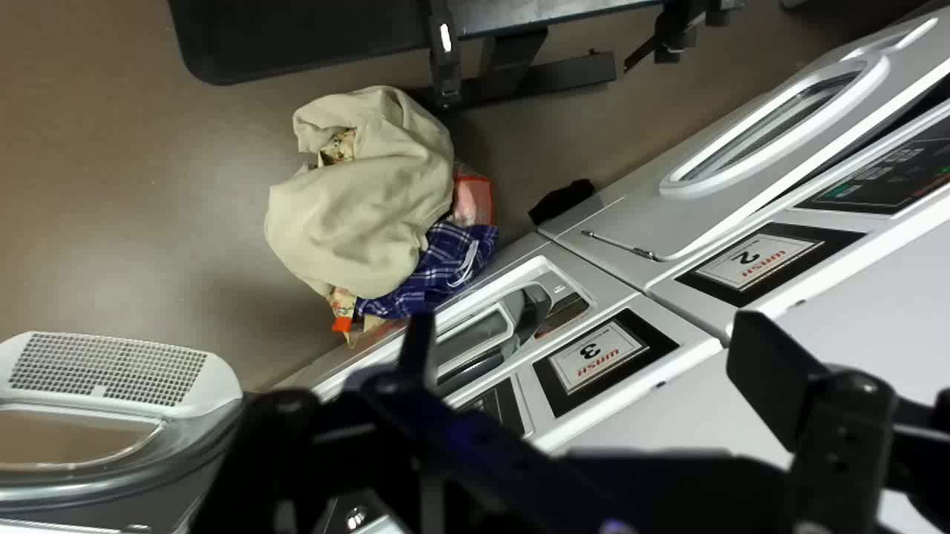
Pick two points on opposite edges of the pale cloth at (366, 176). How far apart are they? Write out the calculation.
Physical span ≈ 49.5 cm
Endpoints: (332, 290), (394, 88)
Apparent span = √((394 - 332)² + (290 - 88)²) = 211 px
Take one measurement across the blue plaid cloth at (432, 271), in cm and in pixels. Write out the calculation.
Physical span ≈ 31.8 cm
Endpoints: (385, 317), (480, 225)
Apparent span = √((480 - 385)² + (317 - 225)²) = 132 px
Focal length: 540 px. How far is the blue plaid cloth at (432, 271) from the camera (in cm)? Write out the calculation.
Distance from the camera = focal length · physical span / apparent span = 540 · 31.8 / 132 = 130.1 cm
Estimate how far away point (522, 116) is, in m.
1.43
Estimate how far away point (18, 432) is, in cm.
88.8
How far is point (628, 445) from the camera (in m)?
0.37
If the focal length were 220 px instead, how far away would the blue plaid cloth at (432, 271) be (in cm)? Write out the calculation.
Distance from the camera = focal length · physical span / apparent span = 220 · 31.8 / 132 = 53.0 cm
